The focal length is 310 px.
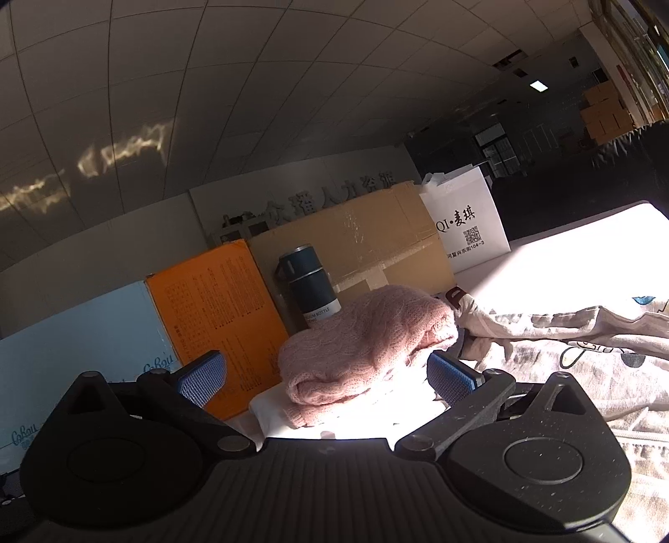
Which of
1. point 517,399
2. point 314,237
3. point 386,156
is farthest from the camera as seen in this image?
point 386,156

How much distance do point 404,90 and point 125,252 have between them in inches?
170.09

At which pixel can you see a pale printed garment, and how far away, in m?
(565, 334), 0.203 m

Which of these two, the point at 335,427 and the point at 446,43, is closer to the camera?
the point at 335,427

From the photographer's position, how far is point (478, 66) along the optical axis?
130.11 inches

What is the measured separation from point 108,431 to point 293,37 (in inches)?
108.18

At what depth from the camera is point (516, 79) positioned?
383.2 centimetres

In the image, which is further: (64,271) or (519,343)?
(64,271)

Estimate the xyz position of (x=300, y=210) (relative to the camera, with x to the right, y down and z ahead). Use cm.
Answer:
(-38.7, -104.7, 480.4)

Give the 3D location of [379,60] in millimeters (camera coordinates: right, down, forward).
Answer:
(576, -2325, 2725)

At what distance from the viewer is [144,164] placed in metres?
2.776

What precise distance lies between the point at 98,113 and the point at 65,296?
2521 millimetres

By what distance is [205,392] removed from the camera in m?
0.110

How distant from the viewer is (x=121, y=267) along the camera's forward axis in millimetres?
3422

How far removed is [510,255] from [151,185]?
382.1 centimetres

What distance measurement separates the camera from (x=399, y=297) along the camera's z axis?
33.2 centimetres

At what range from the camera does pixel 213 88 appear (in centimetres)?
220.3

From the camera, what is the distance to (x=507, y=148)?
17.570 ft
